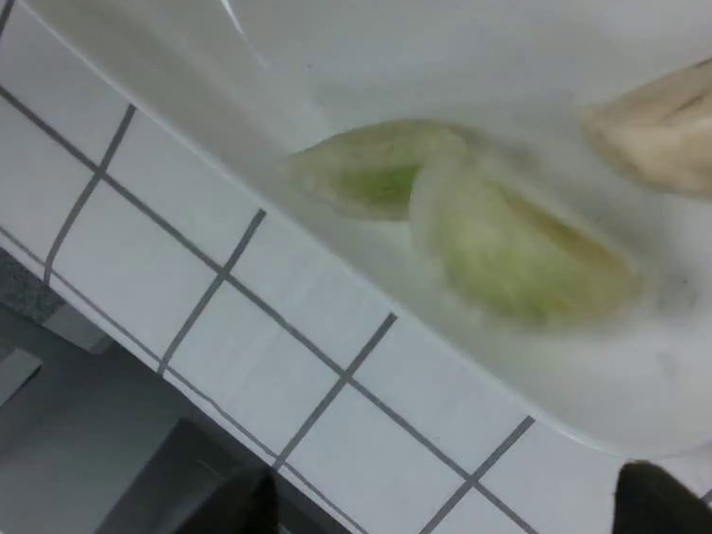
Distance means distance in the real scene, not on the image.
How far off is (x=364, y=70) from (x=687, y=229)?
9.0 centimetres

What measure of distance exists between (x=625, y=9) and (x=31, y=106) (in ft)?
0.581

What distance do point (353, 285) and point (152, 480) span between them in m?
0.297

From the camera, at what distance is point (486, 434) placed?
0.243 m

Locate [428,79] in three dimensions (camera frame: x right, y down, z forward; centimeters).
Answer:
(1.8, -4.7, 21.9)

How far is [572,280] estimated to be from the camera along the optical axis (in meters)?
0.200

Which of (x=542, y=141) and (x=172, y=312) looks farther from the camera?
(x=172, y=312)

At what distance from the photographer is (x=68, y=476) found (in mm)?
488

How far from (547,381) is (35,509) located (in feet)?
1.163

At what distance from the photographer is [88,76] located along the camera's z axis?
0.865ft

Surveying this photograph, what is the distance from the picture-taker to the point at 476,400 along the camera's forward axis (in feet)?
0.794

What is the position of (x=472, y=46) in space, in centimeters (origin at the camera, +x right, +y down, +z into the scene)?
(2.9, -5.4, 21.3)

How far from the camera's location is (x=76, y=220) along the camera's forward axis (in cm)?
27.8

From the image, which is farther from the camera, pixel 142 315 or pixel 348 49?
pixel 142 315

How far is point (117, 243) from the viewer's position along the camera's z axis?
0.275 meters

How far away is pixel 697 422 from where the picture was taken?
203 millimetres

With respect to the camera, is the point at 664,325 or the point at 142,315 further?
the point at 142,315

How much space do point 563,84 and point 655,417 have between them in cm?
8.4

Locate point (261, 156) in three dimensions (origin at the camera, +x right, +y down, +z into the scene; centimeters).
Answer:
(-2.5, -2.9, 23.5)

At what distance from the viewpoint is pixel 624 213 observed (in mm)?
208

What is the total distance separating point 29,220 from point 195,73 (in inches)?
3.30
